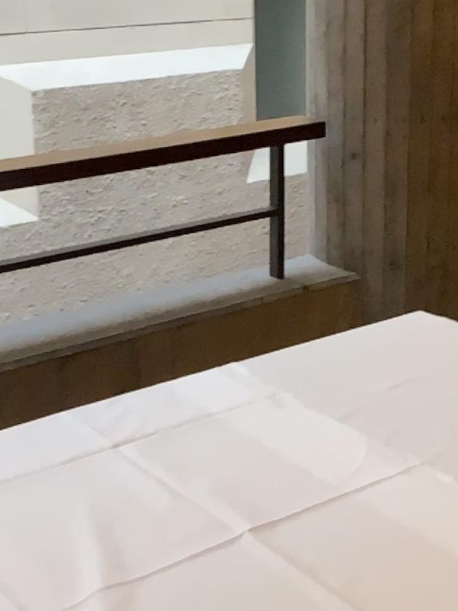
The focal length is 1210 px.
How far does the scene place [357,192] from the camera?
3.41 m

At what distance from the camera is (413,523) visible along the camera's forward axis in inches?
64.4

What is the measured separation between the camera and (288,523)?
1.65 m

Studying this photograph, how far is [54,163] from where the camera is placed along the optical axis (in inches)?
113

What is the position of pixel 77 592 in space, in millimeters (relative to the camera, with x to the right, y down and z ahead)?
(-179, 341, 1504)

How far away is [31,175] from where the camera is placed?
2.82m

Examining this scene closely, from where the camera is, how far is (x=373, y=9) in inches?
127

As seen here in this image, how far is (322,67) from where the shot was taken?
3.33 metres

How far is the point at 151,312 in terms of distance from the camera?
3248 mm

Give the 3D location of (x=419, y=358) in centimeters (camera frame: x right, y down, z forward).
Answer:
(34, 9, 216)

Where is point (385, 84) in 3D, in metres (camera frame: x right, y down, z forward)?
(0.43, -0.61, 3.29)

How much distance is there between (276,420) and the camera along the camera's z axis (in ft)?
6.42
